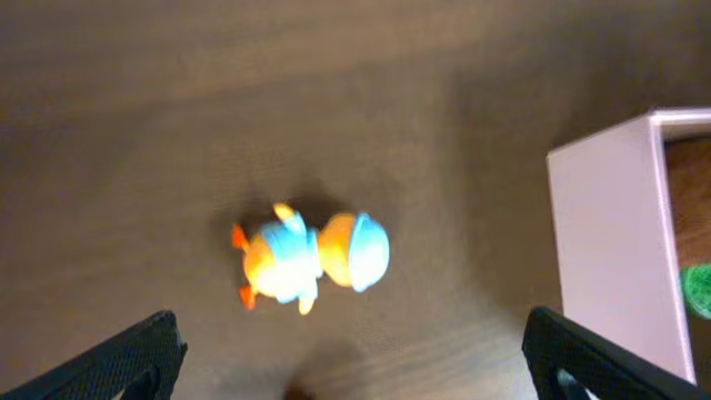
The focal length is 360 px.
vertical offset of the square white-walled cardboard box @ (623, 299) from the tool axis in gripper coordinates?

Down by 84 mm

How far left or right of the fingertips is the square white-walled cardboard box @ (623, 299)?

Right by 171 mm

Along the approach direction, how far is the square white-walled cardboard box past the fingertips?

106 mm

